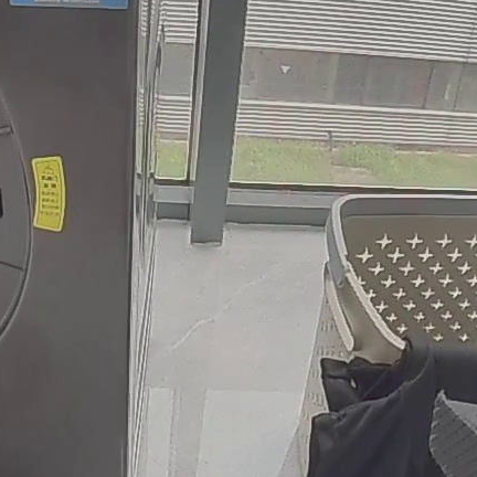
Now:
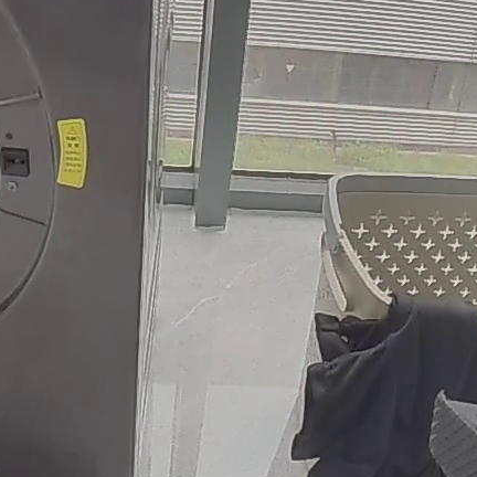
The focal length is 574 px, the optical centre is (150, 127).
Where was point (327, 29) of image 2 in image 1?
[321, 29]
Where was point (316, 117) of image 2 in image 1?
[311, 116]
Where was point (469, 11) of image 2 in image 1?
[474, 16]
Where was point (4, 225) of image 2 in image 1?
out of view
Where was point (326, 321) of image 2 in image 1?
[333, 367]
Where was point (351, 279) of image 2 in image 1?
[359, 319]
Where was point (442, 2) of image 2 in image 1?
[446, 7]
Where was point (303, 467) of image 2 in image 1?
out of view
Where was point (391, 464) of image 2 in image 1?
out of view
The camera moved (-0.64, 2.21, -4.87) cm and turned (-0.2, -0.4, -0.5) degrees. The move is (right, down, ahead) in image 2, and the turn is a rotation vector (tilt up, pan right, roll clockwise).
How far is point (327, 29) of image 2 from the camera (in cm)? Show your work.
Same point in image 1: (321, 29)
Lens distortion: too large to triangulate
Depth ≈ 115.9 cm
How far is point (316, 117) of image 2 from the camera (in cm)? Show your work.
Same point in image 1: (311, 116)
Lens distortion: small
With the camera's turn undone = (311, 116) rotated by (0.2, 0.4, 0.5) degrees = (315, 115)
Disparity in y = 115 - 117 = -2 px, too small to triangulate
Depth ≈ 124.0 cm
